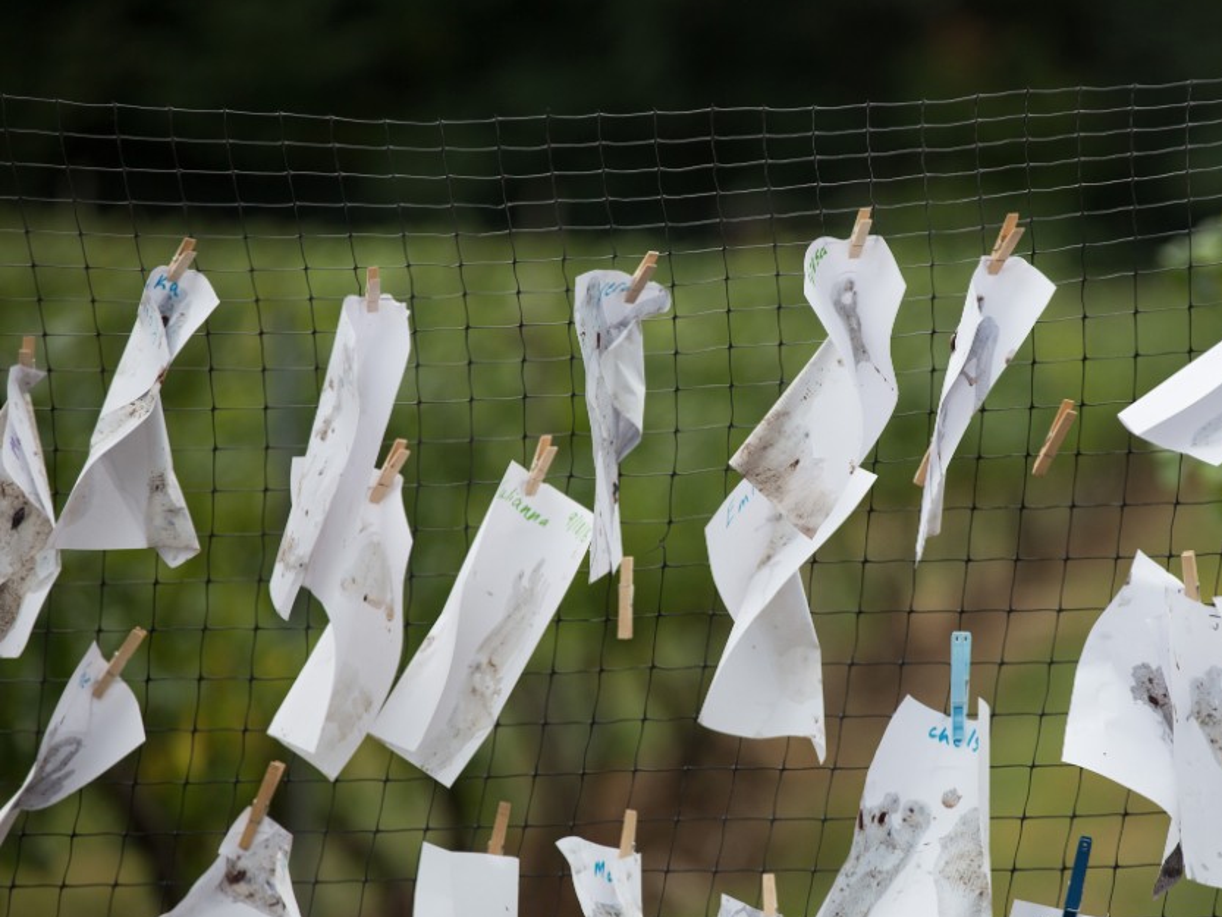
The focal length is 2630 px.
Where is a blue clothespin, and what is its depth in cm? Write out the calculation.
Pixel: (960, 684)
Opposite edges: (958, 747), (961, 631)
Span in the image = √((961 - 958)² + (747 - 631)²) = 116 px
Physical span ≈ 9.8 cm
Depth = focal length · physical span / span in the image = 2630 · 9.8 / 116 = 222.2 cm
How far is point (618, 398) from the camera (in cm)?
230.0
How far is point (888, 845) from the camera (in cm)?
226.5
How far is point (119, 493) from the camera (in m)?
2.357
